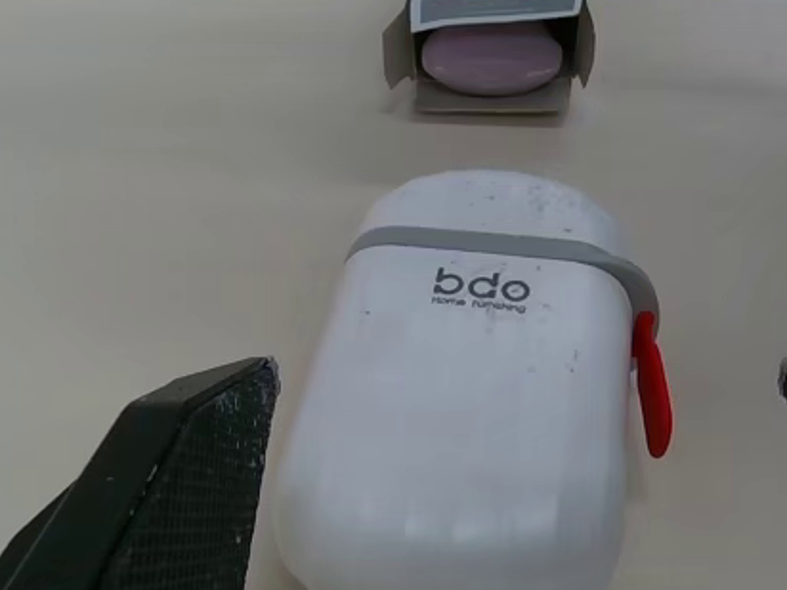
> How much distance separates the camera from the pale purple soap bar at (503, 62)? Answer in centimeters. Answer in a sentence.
In this image, the depth of the pale purple soap bar at (503, 62) is roughly 25.3 cm.
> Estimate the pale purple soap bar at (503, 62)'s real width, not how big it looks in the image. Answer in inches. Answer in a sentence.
To grasp the pale purple soap bar at (503, 62), the gripper must open about 0.9 in.
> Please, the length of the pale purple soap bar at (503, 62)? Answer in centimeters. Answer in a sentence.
In real life, the pale purple soap bar at (503, 62) is about 4.7 cm long.
